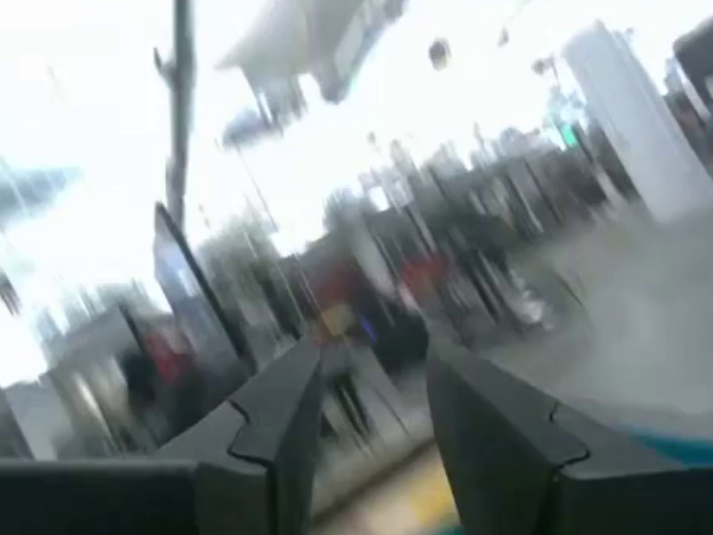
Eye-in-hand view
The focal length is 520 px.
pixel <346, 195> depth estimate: 14.0 ft
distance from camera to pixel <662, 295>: 12.4 ft
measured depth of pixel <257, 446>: 0.2 ft
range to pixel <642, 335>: 11.0 ft
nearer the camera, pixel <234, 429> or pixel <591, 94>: pixel <234, 429>
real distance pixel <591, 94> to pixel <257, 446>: 14.5 ft
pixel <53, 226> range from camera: 12.6 ft
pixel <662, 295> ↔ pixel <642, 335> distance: 2.0 ft
